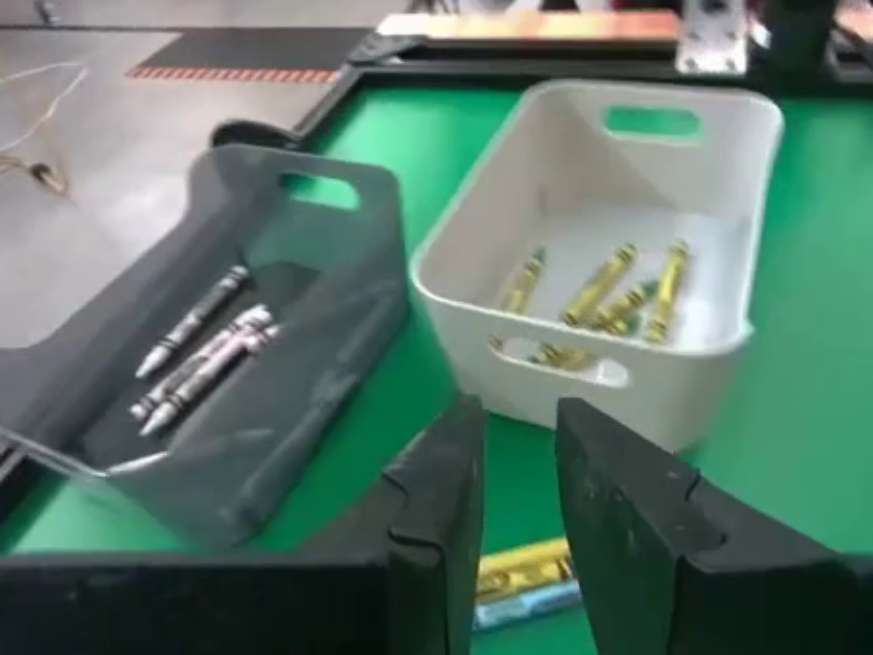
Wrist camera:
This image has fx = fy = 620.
**First claim: the yellow crayon at (678,254) is nearer the camera than the blue crayon at (559,596). Second claim: the blue crayon at (559,596) is nearer the camera than the yellow crayon at (678,254). Which is false, the first claim or the second claim?
[A] the second claim
[B] the first claim**
[B]

**Does the right half of the photo contain more or less of the yellow crayon at (678,254) than the left half?
[A] less
[B] more**
[B]

**Would the yellow crayon at (678,254) take up less of the picture if it were relocated to the blue crayon at (559,596)'s position?
[A] no
[B] yes**
[A]

